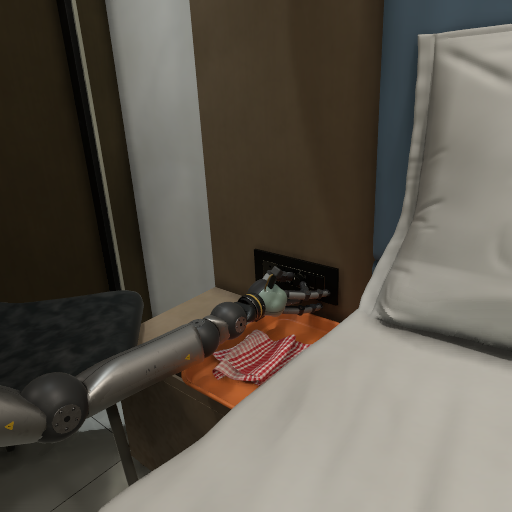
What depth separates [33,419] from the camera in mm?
603

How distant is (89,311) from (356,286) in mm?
643

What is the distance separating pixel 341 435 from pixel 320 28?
0.75 meters

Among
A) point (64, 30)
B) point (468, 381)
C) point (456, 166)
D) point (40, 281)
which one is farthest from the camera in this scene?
point (40, 281)

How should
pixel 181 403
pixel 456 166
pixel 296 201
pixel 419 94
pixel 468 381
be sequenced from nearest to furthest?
pixel 468 381 < pixel 456 166 < pixel 419 94 < pixel 181 403 < pixel 296 201

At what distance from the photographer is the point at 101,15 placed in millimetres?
1305

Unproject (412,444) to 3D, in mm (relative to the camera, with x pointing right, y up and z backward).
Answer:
(161, -194, -462)

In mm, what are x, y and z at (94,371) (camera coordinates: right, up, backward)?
(-254, -182, -708)

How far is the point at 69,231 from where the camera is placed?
1417 mm

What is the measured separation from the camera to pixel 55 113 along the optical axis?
1313 mm

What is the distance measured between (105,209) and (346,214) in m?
0.83

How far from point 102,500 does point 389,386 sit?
914 millimetres

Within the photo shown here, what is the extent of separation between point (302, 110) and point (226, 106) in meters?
0.22

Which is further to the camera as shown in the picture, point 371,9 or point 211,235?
point 211,235

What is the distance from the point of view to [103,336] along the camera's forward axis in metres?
0.98

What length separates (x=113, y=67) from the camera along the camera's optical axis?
1.36 metres

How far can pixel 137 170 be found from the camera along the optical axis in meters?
1.46

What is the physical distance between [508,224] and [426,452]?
0.977 feet

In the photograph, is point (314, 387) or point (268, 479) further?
point (314, 387)

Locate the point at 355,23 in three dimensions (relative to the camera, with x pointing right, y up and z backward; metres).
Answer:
(0.183, 0.428, -0.827)

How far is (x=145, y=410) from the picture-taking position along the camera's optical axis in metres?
1.06

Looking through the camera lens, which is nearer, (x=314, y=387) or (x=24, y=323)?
(x=314, y=387)

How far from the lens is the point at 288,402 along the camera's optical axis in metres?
0.54
